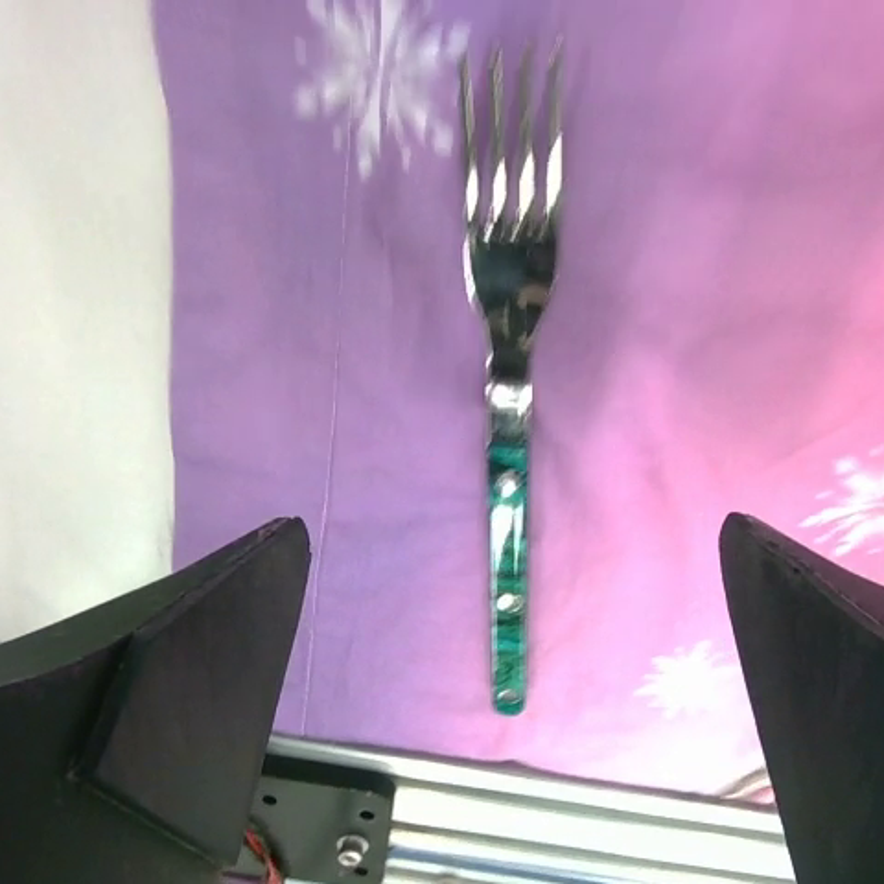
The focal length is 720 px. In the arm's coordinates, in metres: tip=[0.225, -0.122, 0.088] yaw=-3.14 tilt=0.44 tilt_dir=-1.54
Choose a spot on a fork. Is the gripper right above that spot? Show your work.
Fork: at (511, 183)
Spot straight below the gripper: (516, 419)
Error right in the picture: about -0.001 m
Error up in the picture: about 0.064 m
Picture right, in the arm's axes = (cos(yaw), sin(yaw)) = (cos(-3.14), sin(-3.14)) = (-1.000, -0.002)
Picture up, in the arm's axes = (-sin(yaw), cos(yaw)) = (0.002, -1.000)
Move = error right * picture right + error up * picture up = -0.001 * (-1.000, -0.002) + 0.064 * (0.002, -1.000) = (0.001, -0.064) m
New position = tip + move = (0.225, -0.122) + (0.001, -0.064) = (0.226, -0.186) m
Distance to move = sqrt(0.001^2 + (-0.064)^2) = 0.064 m
Lined up (within 0.02 m)? 0.064 >= 0.02, so no
